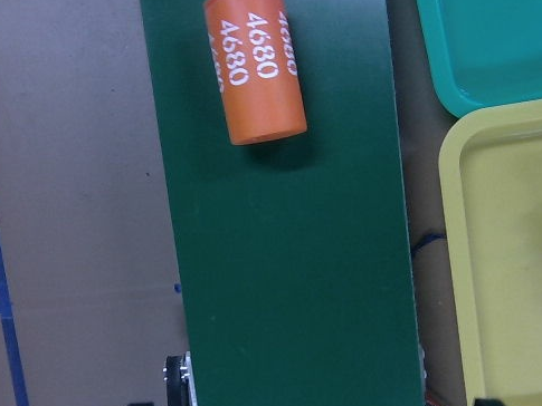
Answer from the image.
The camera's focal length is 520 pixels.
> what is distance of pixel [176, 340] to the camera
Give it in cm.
40.9 centimetres
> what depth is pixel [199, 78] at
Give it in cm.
32.1 centimetres
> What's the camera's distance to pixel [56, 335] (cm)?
41.3 centimetres
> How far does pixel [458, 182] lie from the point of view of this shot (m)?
0.360 metres
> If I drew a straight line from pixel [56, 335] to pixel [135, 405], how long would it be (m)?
0.310 metres
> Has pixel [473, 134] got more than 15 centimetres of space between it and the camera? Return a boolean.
true
